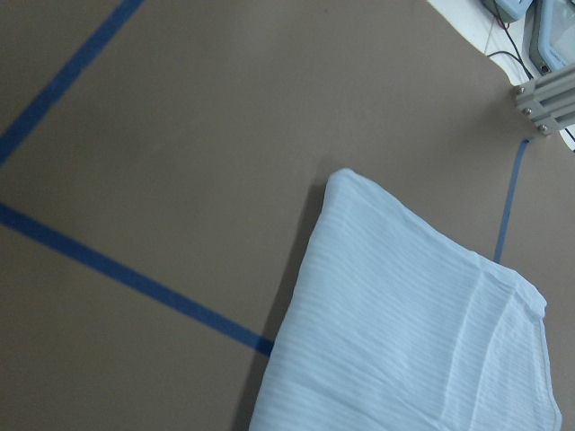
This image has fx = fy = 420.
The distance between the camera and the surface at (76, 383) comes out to 22.1 cm.
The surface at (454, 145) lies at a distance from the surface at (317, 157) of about 17.3 cm.
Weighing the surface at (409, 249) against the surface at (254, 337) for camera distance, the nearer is the surface at (254, 337).
